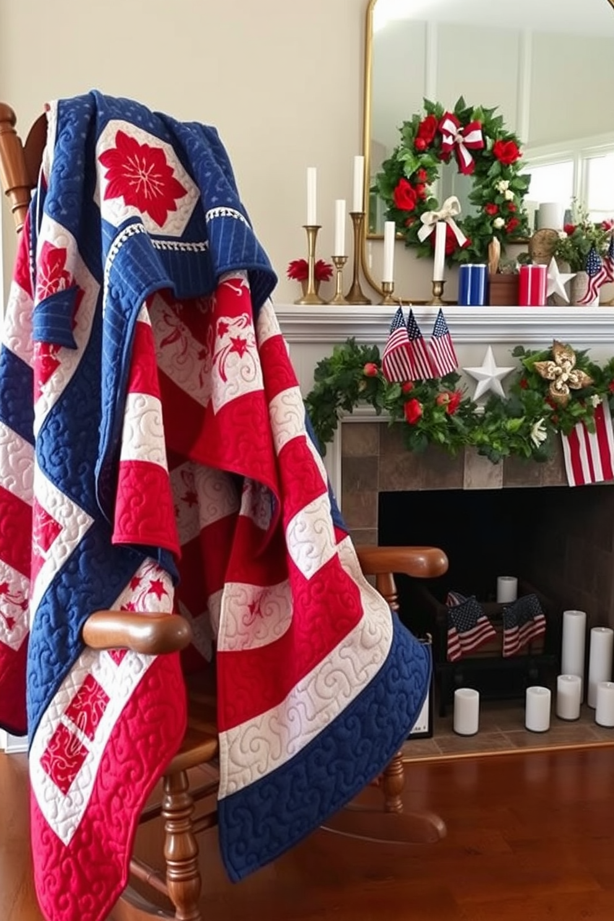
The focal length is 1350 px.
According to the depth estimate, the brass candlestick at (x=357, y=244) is 353 cm from the camera.
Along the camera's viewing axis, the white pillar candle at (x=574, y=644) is 385 cm out.
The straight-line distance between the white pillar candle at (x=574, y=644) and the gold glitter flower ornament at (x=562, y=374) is 85 cm.
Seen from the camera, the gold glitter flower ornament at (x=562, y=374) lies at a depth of 345 cm.
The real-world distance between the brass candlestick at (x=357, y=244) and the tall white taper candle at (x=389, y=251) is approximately 13 cm.
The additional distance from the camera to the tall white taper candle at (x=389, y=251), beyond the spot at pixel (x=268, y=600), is 60 cm.
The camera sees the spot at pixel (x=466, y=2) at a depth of 356 cm.
